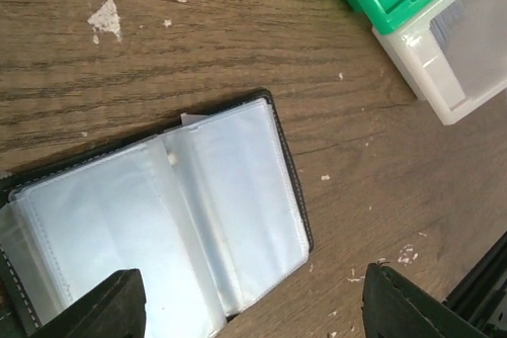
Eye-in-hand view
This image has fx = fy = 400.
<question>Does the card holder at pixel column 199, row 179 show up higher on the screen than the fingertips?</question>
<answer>yes</answer>
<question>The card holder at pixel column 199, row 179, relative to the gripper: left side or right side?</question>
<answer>left</answer>
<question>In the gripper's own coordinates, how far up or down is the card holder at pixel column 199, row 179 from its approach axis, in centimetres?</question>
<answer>down 2.1 cm</answer>
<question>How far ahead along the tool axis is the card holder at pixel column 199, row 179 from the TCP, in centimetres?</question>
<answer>9.1 cm</answer>
